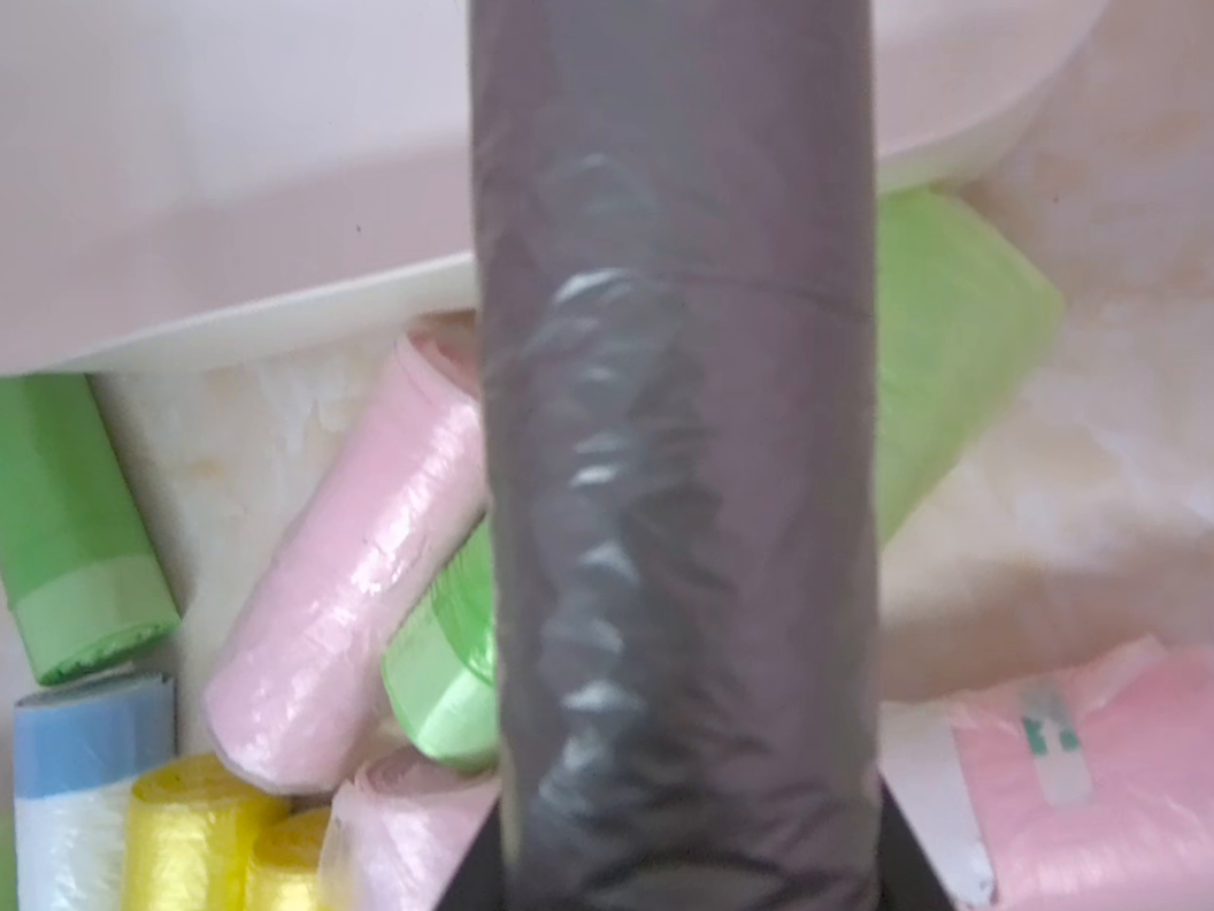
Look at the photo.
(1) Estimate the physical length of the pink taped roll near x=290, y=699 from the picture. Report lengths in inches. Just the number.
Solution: 5.6
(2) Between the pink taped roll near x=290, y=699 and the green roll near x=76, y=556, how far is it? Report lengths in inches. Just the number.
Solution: 4.5
